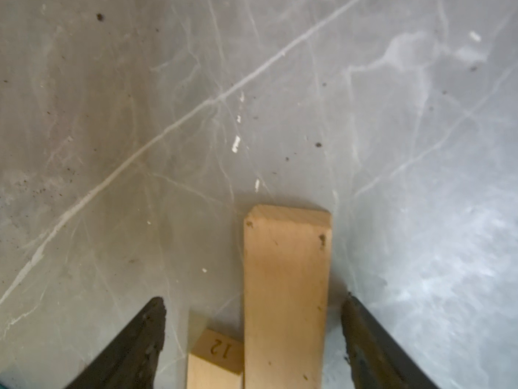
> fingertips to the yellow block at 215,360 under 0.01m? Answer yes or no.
no
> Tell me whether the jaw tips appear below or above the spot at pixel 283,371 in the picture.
above
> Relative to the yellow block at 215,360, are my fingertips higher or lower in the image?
higher
